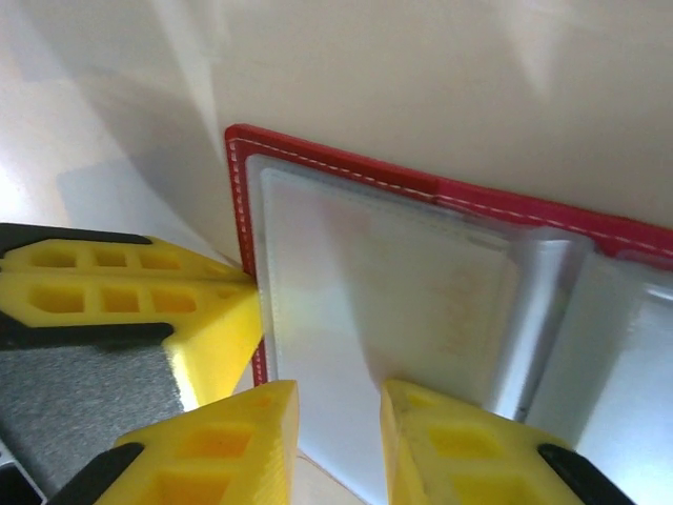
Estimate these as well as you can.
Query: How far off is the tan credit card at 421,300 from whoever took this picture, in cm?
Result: 7.9 cm.
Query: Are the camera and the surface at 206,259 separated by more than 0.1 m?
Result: Yes.
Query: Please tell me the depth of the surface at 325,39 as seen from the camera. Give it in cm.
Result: 7.7 cm.
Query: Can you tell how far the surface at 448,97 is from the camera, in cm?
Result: 6.8 cm.
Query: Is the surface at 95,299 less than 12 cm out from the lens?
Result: Yes.
